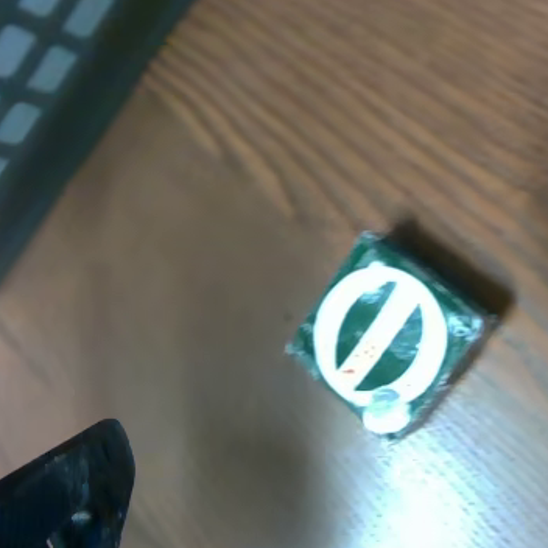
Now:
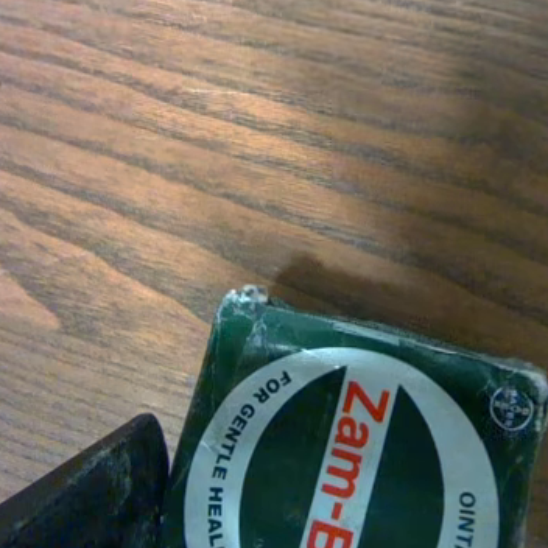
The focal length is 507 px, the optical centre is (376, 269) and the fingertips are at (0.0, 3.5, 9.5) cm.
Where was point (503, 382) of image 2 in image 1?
[461, 314]
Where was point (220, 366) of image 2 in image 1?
[348, 263]
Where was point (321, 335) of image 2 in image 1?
[395, 263]
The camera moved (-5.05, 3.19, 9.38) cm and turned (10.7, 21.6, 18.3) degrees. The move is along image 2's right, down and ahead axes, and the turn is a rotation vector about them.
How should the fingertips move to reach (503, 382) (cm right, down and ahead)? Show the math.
Same point in image 1: (461, 314)
Lens distortion: small
With the camera's turn undone = (461, 314) rotated by (-10.7, -21.6, -18.3) degrees = (296, 413)
Shift in x = 296 - 503 = -207 px
Pixels from centre = 296 - 376 = -80 px
Depth = (focal length × move right - pixels from centre × move ahead) / shift = (507 × (-5.05) - (-80) × 9.38) / (-207) = (-2560.35 - (-750.4)) / (-207) = -1809.95 / (-207) = 8.7 cm
Right of the camera = (x - centre x) × depth / focal length = (503 - 376) × 8.7 / 507 = 2.2 cm
Down from the camera = (y - centre y) × depth / focal length = (382 - 269) × 8.7 / 507 = 1.9 cm
Offset = (right, down, depth) - fingertips = (2.2, 1.9, 8.7) - (0.0, 3.5, 9.5) = (2.2, -1.6, -0.8) cm
Between the fingers? maybe
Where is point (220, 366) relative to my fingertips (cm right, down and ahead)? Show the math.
Same point in image 1: (348, 263)
Lens distortion: small
With the camera's turn undone = (348, 263) rotated by (-10.7, -21.6, -18.3) degrees = (159, 406)
Shift in x = 159 - 220 = -61 px
Pixels from centre = 159 - 376 = -217 px
Depth = (focal length × move right - pixels from centre × move ahead) / shift = (507 × (-5.05) - (-217) × 9.38) / (-61) = (-2560.35 - (-2035.46)) / (-61) = -524.89 / (-61) = 8.6 cm
Right of the camera = (x - centre x) × depth / focal length = (220 - 376) × 8.6 / 507 = -2.6 cm
Down from the camera = (y - centre y) × depth / focal length = (366 - 269) × 8.6 / 507 = 1.6 cm
Offset = (right, down, depth) - fingertips = (-2.6, 1.6, 8.6) - (0.0, 3.5, 9.5) = (-2.6, -1.9, -0.9) cm
Between the fingers? no
